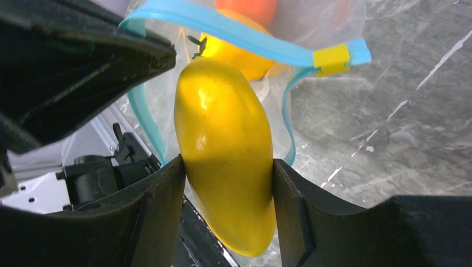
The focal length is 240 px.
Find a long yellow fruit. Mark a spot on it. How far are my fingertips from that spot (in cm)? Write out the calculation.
Where the fingertips would meet: pixel (230, 162), depth: about 14.9 cm
Long yellow fruit: pixel (220, 117), depth: about 11.6 cm
Forward = object depth - fingertip depth = 11.6 - 14.9 = -3.3 cm
Right of the fingertips: about -0.4 cm
Down from the fingertips: about -2.6 cm
Total distance = sqrt(forward^2 + right^2 + down^2) = sqrt((-3.3)^2 + (-0.4)^2 + (-2.6)^2) = 4.2 cm
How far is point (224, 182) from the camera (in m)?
0.121
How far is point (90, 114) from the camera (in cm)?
12.1
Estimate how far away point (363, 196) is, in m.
0.277
